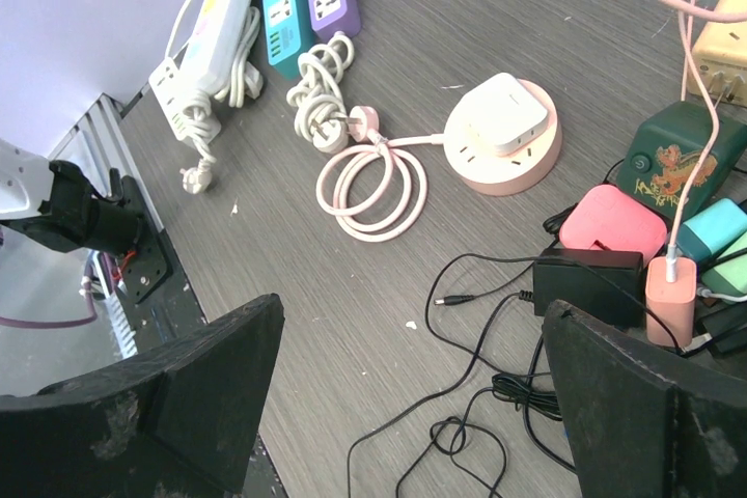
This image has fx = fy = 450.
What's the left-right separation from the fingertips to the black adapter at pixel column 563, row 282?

Right 104 mm.

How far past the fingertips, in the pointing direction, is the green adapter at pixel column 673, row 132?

Roughly 157 mm.

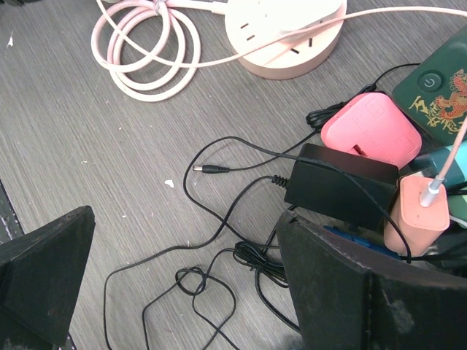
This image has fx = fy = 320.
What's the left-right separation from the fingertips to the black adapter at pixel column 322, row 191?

Right 105 mm.

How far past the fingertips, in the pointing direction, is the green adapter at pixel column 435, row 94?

Roughly 96 mm.

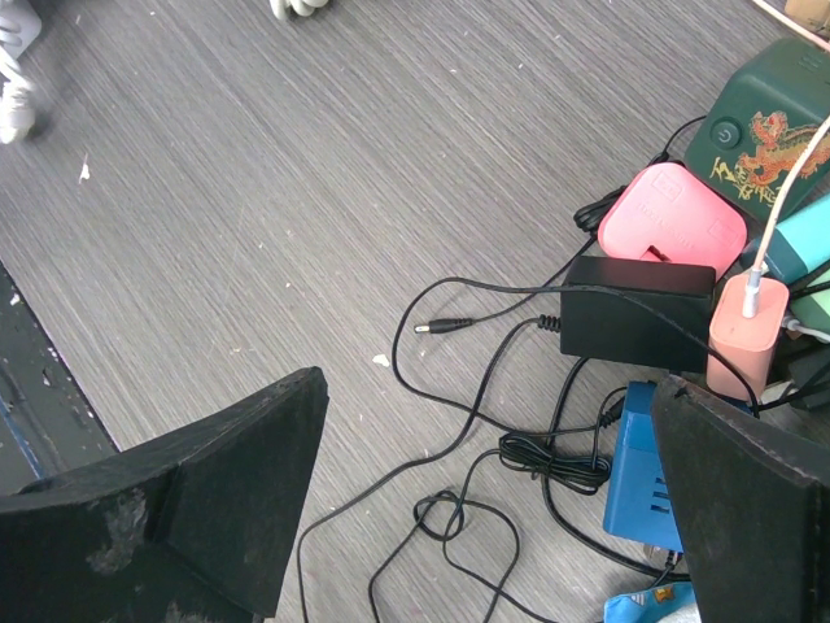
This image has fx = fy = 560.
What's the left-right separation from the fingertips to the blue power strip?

Right 65 mm.

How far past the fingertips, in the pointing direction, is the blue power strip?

Roughly 7 mm.

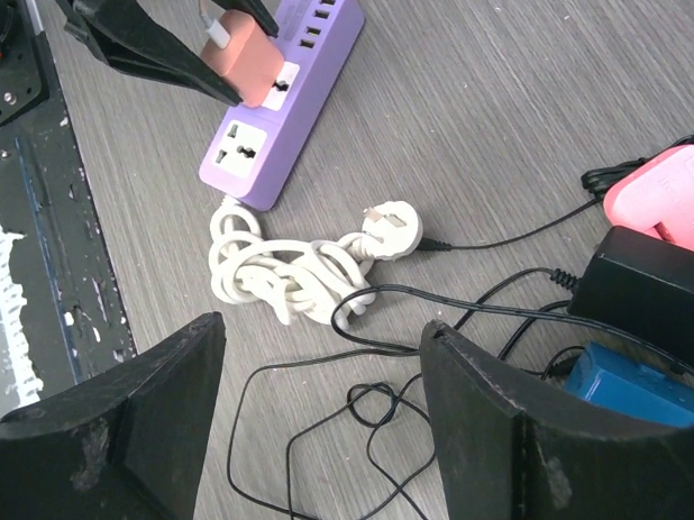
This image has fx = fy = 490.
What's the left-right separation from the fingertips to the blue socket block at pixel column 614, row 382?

Right 127 mm.

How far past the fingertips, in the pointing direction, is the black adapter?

Roughly 42 mm.

